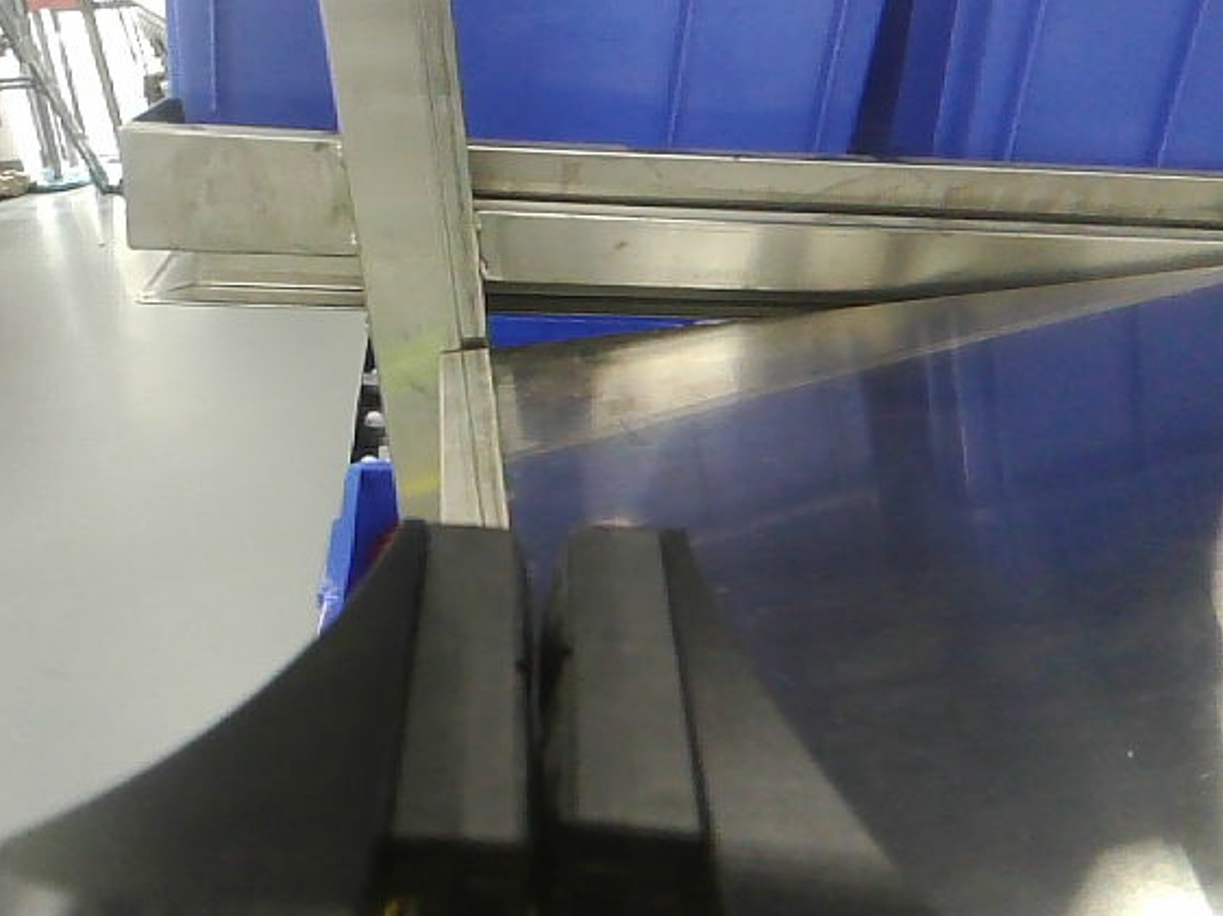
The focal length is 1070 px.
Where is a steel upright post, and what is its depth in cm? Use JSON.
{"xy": [405, 175], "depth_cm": 54.5}
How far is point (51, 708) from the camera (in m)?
1.432
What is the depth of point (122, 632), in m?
1.583
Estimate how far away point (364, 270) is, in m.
0.562
